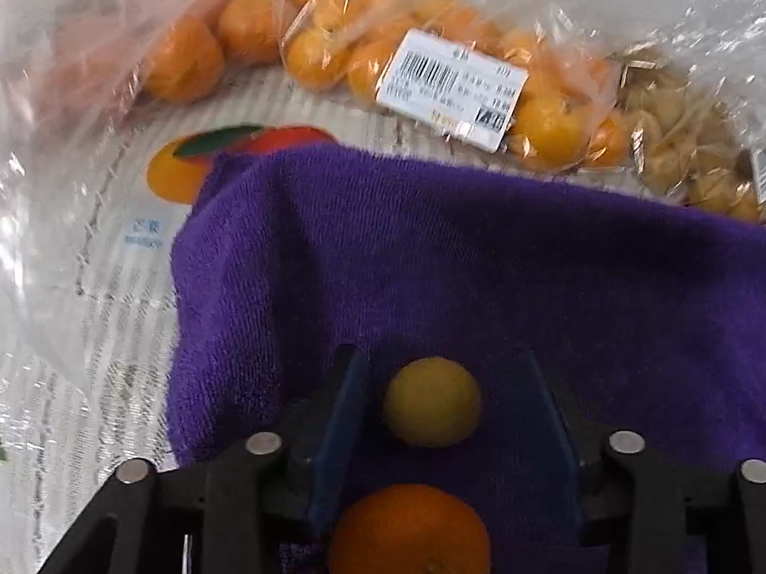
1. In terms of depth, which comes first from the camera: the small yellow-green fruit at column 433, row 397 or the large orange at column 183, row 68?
That's the small yellow-green fruit.
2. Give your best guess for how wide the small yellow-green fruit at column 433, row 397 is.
Maybe 2.7 centimeters.
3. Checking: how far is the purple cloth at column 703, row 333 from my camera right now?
About 17.2 centimeters.
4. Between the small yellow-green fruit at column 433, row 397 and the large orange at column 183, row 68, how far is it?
I get 17.0 centimeters.
